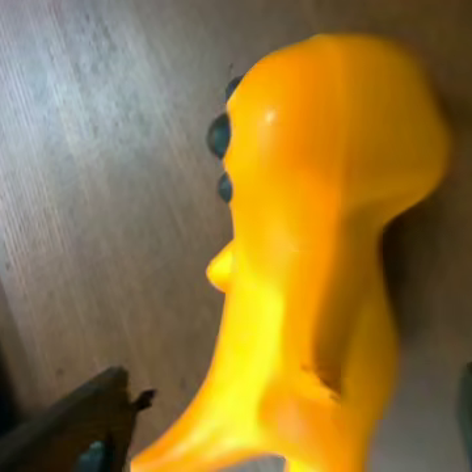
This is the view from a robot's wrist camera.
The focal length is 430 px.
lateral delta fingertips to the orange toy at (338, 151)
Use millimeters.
right: 10
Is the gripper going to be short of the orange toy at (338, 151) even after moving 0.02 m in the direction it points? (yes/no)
Yes.
